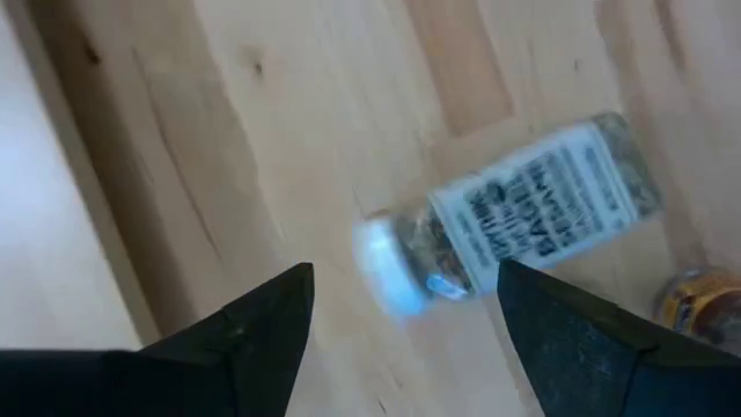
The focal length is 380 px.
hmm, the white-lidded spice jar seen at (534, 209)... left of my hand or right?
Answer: Right
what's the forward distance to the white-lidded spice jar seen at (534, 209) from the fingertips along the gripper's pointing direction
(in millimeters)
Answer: Around 25 millimeters
